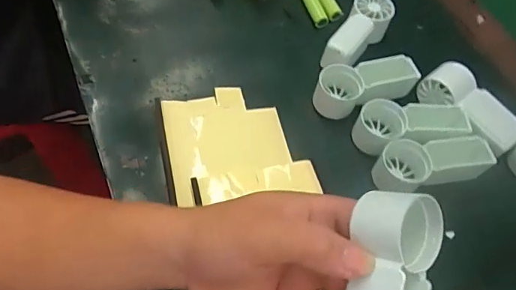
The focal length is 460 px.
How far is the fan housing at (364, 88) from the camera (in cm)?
42.4
